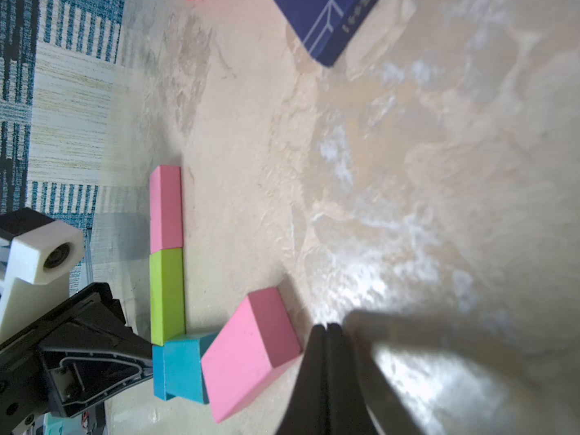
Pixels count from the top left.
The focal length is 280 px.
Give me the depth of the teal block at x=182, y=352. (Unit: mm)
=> 161 millimeters
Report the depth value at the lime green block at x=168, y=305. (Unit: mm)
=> 193 millimeters
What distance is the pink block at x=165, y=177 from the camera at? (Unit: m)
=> 0.212 meters
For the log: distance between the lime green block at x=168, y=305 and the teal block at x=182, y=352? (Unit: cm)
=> 4.3 centimeters
